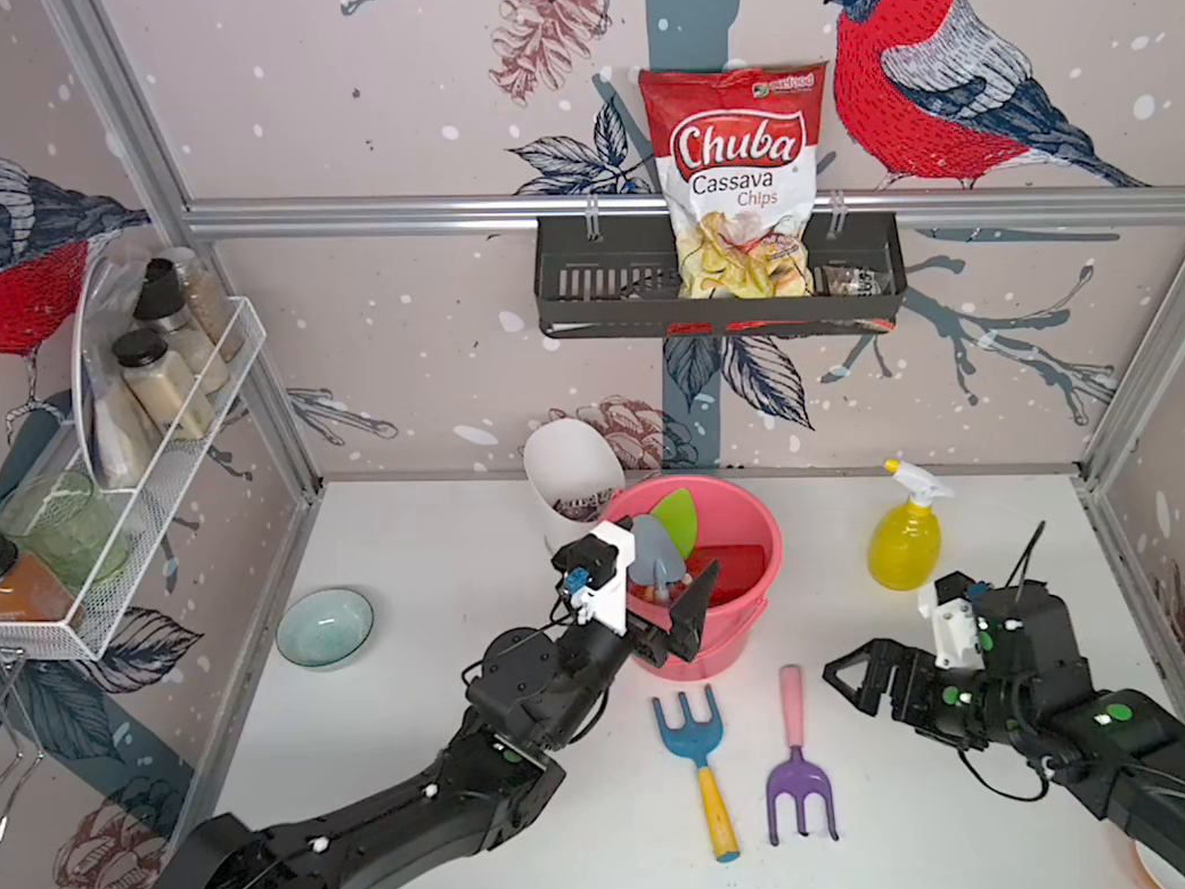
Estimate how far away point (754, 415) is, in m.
1.223
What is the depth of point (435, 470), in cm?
126.9
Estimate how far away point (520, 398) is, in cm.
119.3
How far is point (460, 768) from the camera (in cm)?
61.5
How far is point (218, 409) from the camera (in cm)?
84.9
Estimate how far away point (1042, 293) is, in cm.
108.9
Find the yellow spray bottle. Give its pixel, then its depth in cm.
(904, 545), 111.3 cm
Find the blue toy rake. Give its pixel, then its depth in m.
(699, 742), 0.936 m
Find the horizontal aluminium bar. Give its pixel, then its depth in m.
(533, 218), 0.925 m
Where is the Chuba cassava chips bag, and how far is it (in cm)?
(737, 153), 81.8 cm
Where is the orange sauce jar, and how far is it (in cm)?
(24, 590), 62.3 cm
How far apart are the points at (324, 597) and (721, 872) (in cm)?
58.2
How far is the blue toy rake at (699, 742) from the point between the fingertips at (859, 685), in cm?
21.5
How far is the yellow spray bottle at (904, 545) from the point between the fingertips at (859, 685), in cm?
35.9
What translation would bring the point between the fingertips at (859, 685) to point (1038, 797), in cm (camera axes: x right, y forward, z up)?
10.4, -15.5, -6.1
